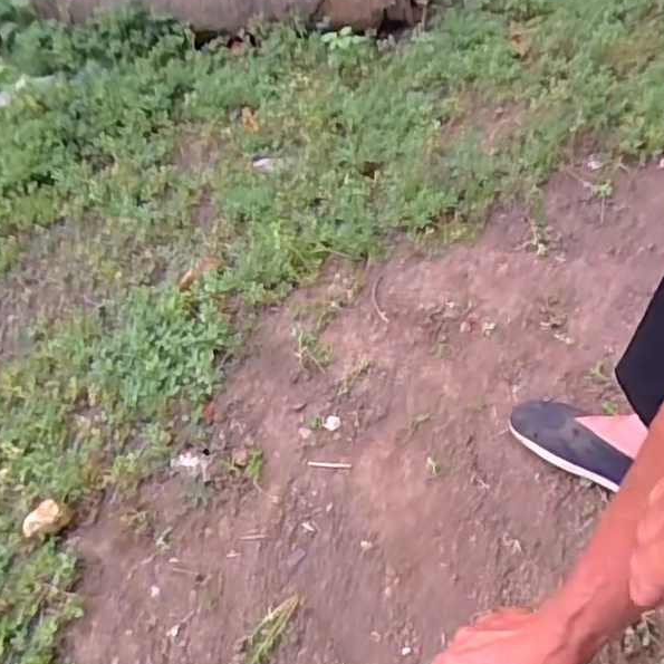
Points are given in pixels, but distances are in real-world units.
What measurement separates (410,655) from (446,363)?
1.292 ft

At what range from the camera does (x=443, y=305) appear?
0.987m

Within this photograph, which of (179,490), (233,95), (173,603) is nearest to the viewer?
(173,603)

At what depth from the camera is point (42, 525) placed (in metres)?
0.816

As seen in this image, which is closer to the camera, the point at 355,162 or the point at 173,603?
the point at 173,603

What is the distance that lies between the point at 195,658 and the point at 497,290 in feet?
2.131

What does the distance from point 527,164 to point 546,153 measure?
0.048 metres

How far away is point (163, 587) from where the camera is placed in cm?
76.8

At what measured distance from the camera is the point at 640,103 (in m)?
1.259

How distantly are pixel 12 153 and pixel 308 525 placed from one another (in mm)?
1044

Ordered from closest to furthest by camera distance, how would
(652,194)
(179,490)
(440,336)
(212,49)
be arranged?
(179,490)
(440,336)
(652,194)
(212,49)

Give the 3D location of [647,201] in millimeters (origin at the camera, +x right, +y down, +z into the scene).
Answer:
(547, -225, 1104)

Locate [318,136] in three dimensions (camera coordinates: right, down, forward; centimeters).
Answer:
(-2.4, -37.7, 129.1)

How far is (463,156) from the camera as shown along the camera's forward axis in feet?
3.737

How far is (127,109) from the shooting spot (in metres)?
1.447

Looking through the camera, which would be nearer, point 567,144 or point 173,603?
point 173,603

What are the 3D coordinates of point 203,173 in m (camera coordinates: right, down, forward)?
(-0.249, -0.309, 1.317)

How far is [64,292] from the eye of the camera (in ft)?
3.756

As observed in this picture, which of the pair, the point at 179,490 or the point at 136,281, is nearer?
the point at 179,490

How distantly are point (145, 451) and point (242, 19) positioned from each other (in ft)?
3.898

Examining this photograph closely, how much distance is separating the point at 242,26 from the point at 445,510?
135.0cm

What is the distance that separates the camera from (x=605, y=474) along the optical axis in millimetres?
710

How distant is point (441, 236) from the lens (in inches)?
42.97
